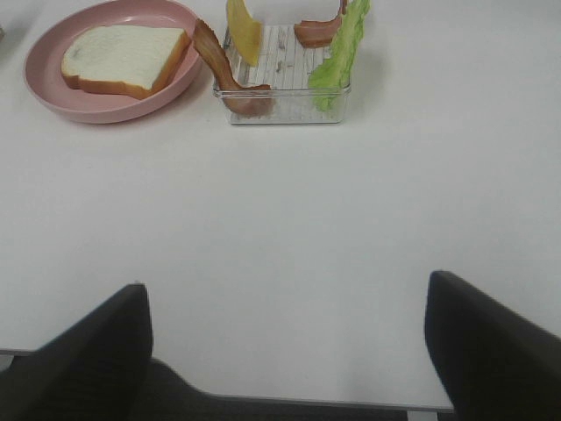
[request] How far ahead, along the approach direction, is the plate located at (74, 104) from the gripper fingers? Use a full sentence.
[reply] In the gripper's forward direction, the gap from the tips to the plate located at (74, 104) measures 15.1 in.
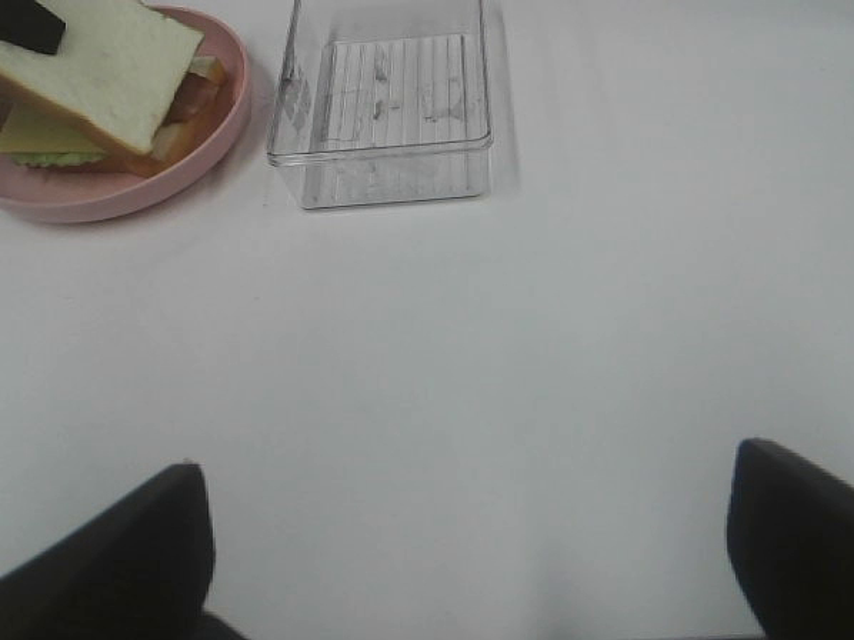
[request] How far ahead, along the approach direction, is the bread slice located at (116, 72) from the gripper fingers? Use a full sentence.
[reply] In the gripper's forward direction, the gap from the tips to the bread slice located at (116, 72) measures 14.4 in.
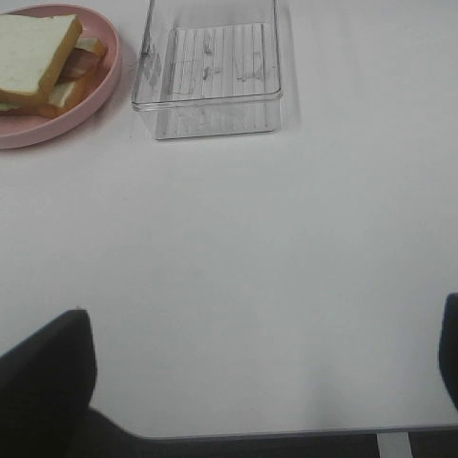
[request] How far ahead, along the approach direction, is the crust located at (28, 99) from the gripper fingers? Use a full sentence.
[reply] In the gripper's forward direction, the gap from the tips to the crust located at (28, 99) measures 13.9 in.
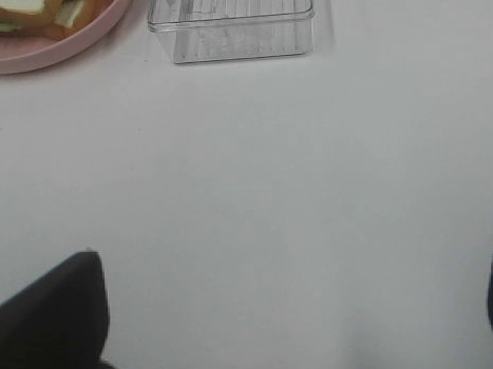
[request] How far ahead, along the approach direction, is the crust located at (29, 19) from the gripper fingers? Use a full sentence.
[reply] In the gripper's forward direction, the gap from the tips to the crust located at (29, 19) measures 13.9 in.
